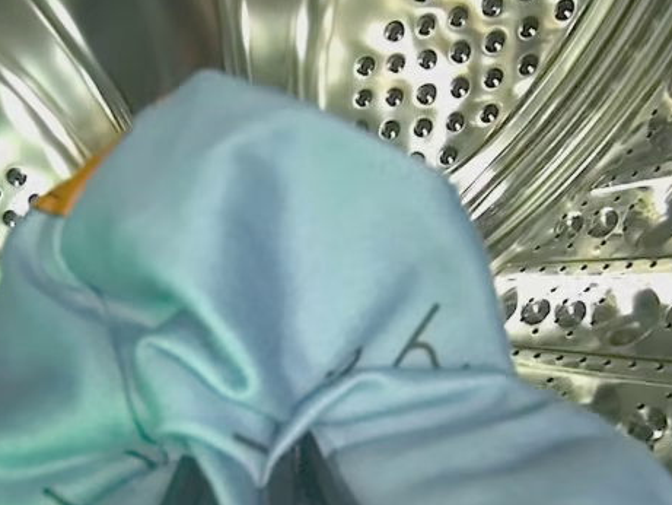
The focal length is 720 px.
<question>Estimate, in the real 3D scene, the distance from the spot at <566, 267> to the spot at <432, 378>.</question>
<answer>0.263 meters</answer>
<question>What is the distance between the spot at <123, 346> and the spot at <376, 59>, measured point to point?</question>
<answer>0.277 meters</answer>
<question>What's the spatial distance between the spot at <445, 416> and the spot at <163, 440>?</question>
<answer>0.037 meters</answer>
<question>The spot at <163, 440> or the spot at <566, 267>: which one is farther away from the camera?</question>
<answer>the spot at <566, 267></answer>
